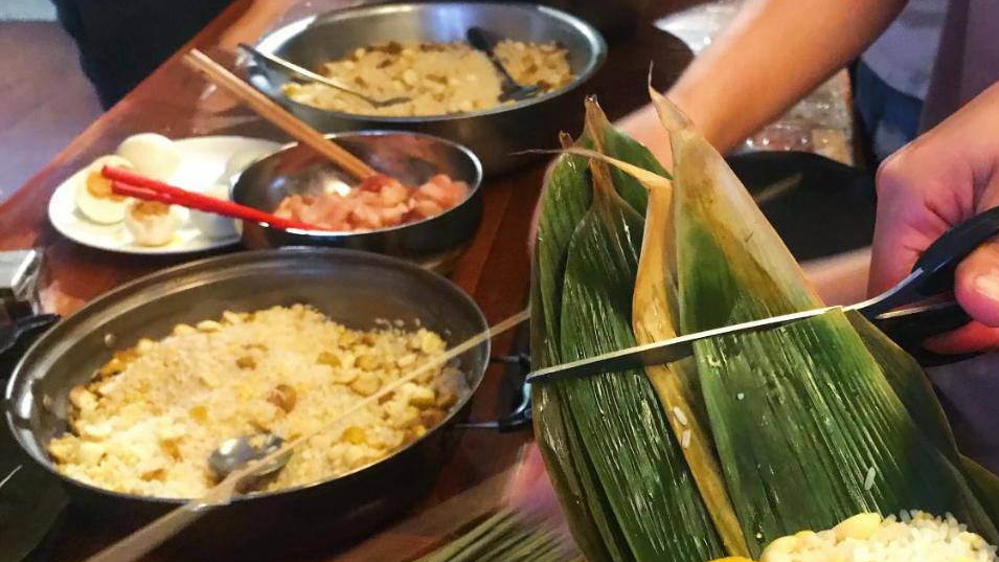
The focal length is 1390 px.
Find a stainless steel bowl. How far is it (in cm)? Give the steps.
Pixel: (443, 26)
Opposite edges: (257, 45), (584, 86)
Size in pixels = sqrt((584 - 257)^2 + (86 - 45)^2) = 330 px
Actual size ≈ 25.6 cm
Distance = focal length * actual size / size in pixels = 1390 * 25.6 / 330 = 107.8 cm
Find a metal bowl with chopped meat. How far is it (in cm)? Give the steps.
Pixel: (378, 206)
Opposite edges: (233, 196), (482, 201)
Size in pixels = sqrt((482 - 233)^2 + (201 - 196)^2) = 249 px
Actual size ≈ 16.1 cm
Distance = focal length * actual size / size in pixels = 1390 * 16.1 / 249 = 89.9 cm
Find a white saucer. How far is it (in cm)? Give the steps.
Pixel: (186, 178)
Opposite edges: (66, 237), (277, 149)
Size in pixels = sqrt((277 - 66)^2 + (237 - 149)^2) = 229 px
Actual size ≈ 15.2 cm
Distance = focal length * actual size / size in pixels = 1390 * 15.2 / 229 = 92.3 cm
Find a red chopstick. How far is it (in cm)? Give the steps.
Pixel: (193, 201)
Opposite edges: (101, 174), (326, 230)
Size in pixels = sqrt((326 - 101)^2 + (230 - 174)^2) = 232 px
Actual size ≈ 14.4 cm
Distance = focal length * actual size / size in pixels = 1390 * 14.4 / 232 = 86.3 cm
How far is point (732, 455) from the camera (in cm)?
62.0
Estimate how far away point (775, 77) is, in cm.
83.9
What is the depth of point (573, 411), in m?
0.62
